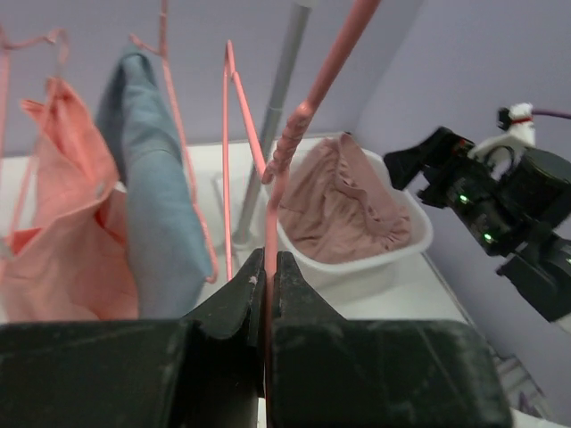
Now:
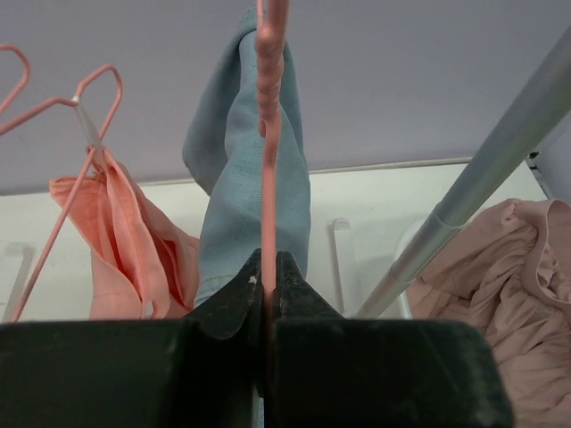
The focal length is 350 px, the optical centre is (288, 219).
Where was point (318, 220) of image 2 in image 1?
[203, 177]
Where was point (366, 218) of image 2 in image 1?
[239, 174]
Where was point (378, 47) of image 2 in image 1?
[234, 46]
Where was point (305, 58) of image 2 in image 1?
[185, 50]
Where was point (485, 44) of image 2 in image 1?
[300, 50]
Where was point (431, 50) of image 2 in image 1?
[268, 51]
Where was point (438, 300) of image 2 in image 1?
[293, 216]
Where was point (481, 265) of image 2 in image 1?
[313, 181]
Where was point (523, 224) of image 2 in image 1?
[330, 150]
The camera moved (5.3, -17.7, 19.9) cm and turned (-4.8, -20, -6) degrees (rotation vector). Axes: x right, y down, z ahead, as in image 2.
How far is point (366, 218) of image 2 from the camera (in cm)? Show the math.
Same point in image 1: (239, 174)
Lens distortion: small
Without the rotation = (239, 174) rotated by (4.8, 20, 6) degrees = (369, 144)
Shift in y = 144 - 218 = -74 px
Pixels from centre = 144 - 219 = -75 px
Depth = (focal length * move down - pixels from centre * move ahead) / shift = (350 * (-17.7) - (-75) * 19.9) / (-74) = (-6195 - (-1492.5)) / (-74) = -4702.5 / (-74) = 63.5 cm
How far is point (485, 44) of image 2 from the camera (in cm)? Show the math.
Same point in image 1: (300, 50)
Lens distortion: small
Without the rotation = (300, 50) rotated by (4.8, 20, 6) degrees = (456, 4)
Shift in y = 4 - 44 = -40 px
Pixels from centre = 4 - 219 = -215 px
Depth = (focal length * move down - pixels from centre * move ahead) / shift = (350 * (-17.7) - (-215) * 19.9) / (-40) = (-6195 - (-4278.5)) / (-40) = -1916.5 / (-40) = 47.9 cm
